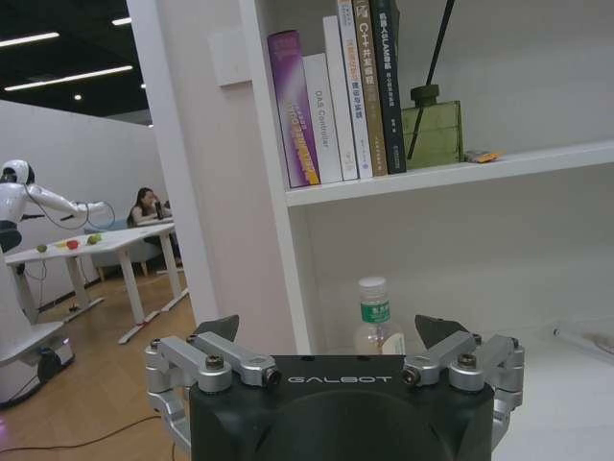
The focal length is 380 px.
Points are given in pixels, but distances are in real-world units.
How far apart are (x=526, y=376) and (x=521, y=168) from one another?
34.9 centimetres

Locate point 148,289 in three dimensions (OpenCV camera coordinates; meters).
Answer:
(-1.784, 0.602, 4.185)

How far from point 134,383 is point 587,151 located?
97.49 inches

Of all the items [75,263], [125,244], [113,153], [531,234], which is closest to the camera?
[531,234]

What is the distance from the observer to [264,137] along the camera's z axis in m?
0.461

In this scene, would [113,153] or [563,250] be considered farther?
[113,153]

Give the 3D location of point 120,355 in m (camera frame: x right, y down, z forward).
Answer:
(-1.327, 0.849, 2.644)

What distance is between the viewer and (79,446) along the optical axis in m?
1.767

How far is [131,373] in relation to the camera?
2.374m

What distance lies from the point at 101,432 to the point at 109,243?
65.83 inches

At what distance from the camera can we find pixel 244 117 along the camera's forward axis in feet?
2.300

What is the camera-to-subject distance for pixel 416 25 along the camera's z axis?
64.2cm

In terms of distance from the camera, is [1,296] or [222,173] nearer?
[222,173]

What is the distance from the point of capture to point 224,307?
30.92 inches

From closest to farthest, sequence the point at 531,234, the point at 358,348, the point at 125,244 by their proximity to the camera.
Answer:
the point at 358,348
the point at 531,234
the point at 125,244

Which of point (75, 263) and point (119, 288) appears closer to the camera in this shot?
point (75, 263)

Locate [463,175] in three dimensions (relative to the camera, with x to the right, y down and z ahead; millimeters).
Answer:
(187, -72, 452)

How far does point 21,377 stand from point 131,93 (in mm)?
4614

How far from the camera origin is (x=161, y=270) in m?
4.950

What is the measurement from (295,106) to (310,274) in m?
0.283

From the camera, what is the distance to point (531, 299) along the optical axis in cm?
72.4

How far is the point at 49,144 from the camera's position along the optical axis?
159.90 inches

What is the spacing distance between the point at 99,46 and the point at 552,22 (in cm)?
643.0
